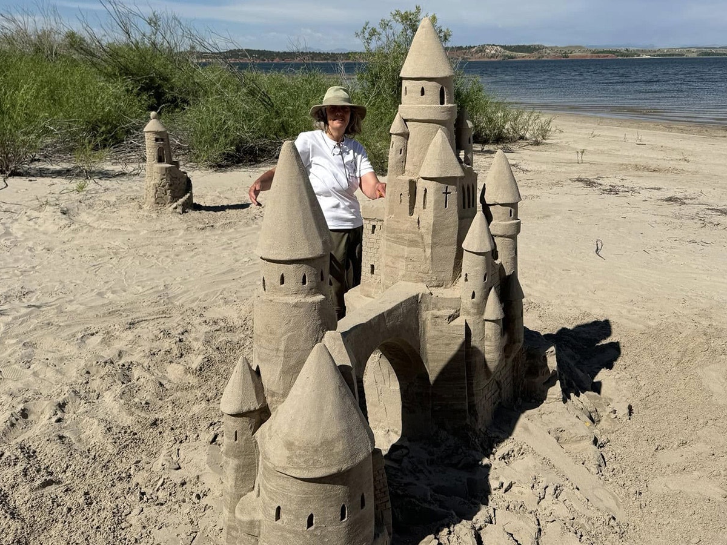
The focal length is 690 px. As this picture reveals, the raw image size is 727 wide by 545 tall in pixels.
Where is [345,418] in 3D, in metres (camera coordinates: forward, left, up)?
(3.43, 0.09, -0.73)

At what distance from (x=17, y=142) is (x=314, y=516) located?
492 inches

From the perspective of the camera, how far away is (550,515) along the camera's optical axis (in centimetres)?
490

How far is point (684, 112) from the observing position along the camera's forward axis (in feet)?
104

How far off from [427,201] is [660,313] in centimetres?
454

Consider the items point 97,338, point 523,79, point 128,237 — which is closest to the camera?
point 97,338

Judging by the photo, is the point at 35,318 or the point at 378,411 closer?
the point at 378,411

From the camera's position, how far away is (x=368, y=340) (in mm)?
4547

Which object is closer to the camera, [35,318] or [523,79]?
[35,318]

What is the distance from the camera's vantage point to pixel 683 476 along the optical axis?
5521 mm

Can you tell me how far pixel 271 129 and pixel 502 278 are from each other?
1104 cm

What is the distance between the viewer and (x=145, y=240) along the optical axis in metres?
10.8

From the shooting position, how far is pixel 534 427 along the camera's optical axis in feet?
19.3

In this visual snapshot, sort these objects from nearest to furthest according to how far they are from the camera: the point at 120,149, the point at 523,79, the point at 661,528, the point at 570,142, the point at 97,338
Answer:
the point at 661,528 < the point at 97,338 < the point at 120,149 < the point at 570,142 < the point at 523,79

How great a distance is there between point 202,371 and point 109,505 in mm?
1973

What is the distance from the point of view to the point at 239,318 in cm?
802

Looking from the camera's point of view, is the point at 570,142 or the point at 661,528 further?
the point at 570,142

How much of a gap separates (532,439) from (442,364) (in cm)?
111

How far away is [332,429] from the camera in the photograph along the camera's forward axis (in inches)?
133

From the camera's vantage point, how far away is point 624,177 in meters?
15.6

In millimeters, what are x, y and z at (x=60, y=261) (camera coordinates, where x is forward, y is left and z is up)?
(9695, 4150, 154)

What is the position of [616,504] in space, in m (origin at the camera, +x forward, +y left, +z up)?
(5.18, -1.94, -1.78)

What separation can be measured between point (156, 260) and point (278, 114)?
6.90 meters
